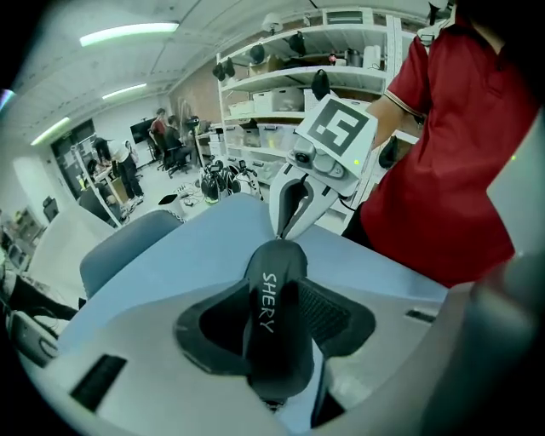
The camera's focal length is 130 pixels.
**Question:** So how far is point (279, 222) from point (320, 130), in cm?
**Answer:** My estimate is 12.8 cm.

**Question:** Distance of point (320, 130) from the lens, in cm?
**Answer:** I'd estimate 12.5 cm.

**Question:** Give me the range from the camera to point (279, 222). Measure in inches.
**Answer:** It's 7.1 in away.

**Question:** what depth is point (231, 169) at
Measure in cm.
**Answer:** Depth: 168.0 cm.

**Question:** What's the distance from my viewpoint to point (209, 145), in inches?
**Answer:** 92.5 in, roughly.

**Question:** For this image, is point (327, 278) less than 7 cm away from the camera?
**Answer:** no

